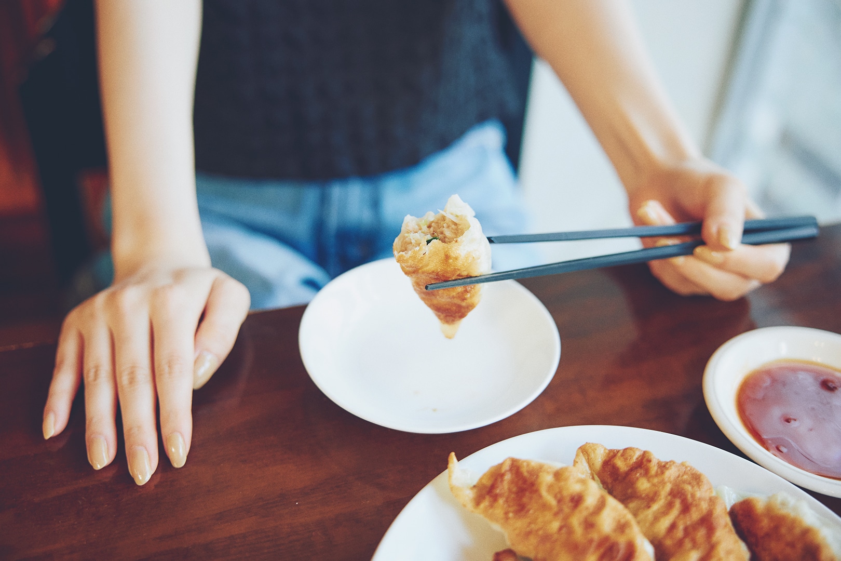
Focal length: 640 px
the gyoza cut in half measured width (metres): 0.044
bigger object the black chopsticks at 648,253 | the gyoza cut in half: black chopsticks
the white ceramic plate at 420,360 range from camera (metres): 0.361
Euclidean the white ceramic plate at 420,360–the gyoza cut in half at 444,259 (metres): 0.079
length (the white ceramic plate at 420,360) (metres): 0.145
